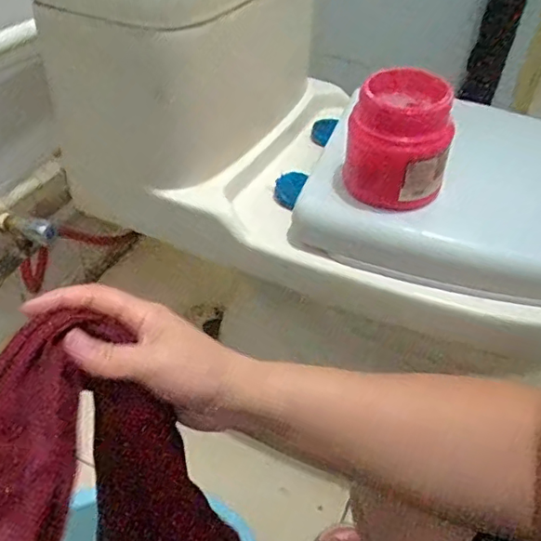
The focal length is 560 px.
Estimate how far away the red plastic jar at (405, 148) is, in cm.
55.2
